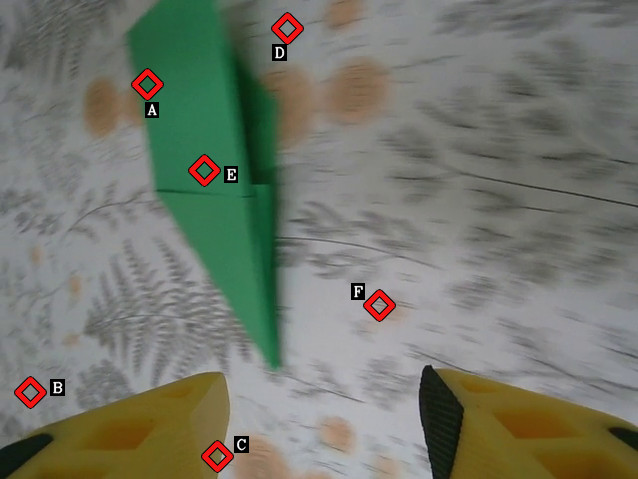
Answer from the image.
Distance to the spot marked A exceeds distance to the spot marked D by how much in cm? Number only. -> 3.2
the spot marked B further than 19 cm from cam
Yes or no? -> Yes
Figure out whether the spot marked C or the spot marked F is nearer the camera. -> spot marked C
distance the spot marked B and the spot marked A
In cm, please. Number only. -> 28.9
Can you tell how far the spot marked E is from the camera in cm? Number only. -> 19.8
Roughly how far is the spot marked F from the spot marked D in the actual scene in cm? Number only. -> 14.0
